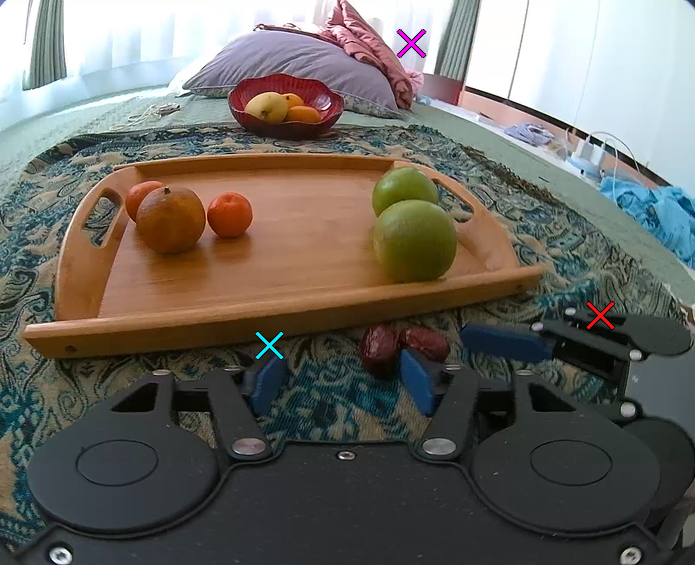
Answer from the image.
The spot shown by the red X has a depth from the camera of 14.5 centimeters.
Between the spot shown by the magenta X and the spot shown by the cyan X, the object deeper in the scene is the spot shown by the magenta X.
